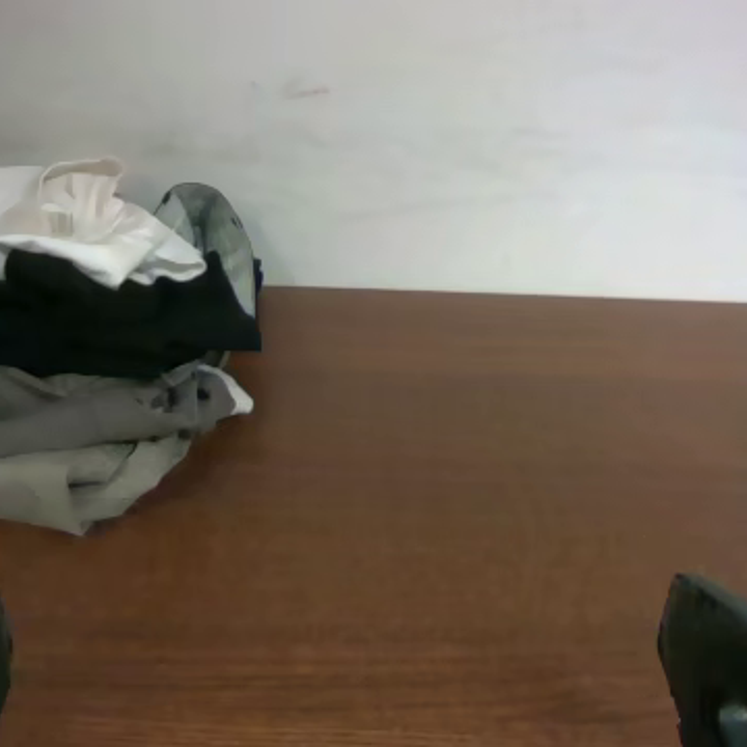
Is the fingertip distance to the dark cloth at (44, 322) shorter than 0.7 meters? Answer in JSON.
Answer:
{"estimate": true}
